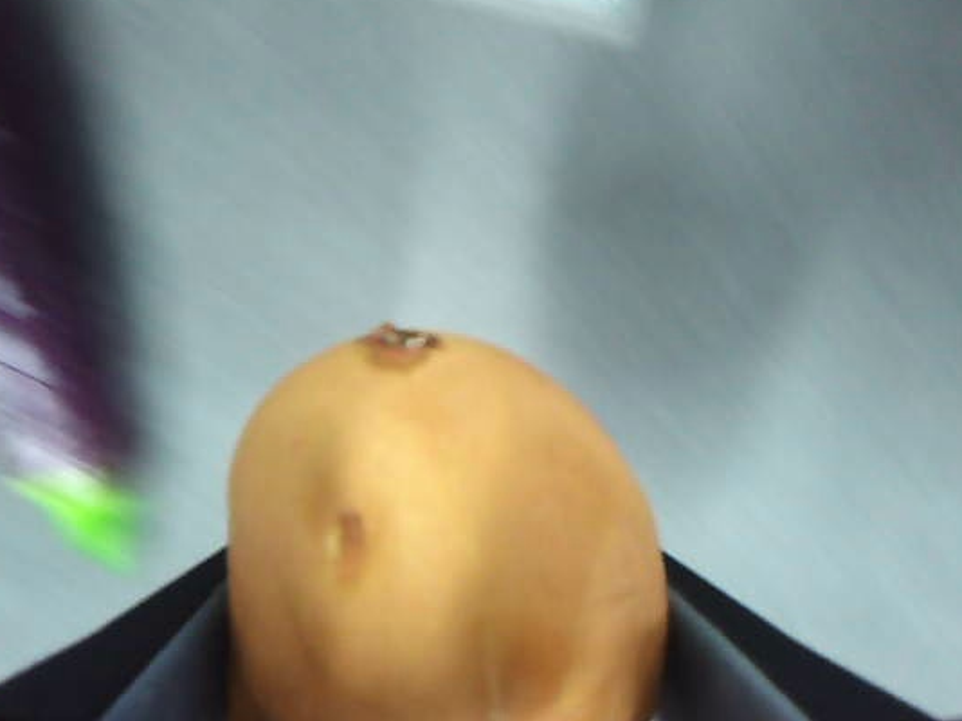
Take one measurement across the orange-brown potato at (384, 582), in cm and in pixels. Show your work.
True size ≈ 5.5 cm
Edge pixels: (229, 582), (663, 582)
Size in pixels = 663 - 229 = 434 px
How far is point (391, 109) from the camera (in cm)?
22.4
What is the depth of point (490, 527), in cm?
8.6
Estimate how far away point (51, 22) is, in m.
0.231
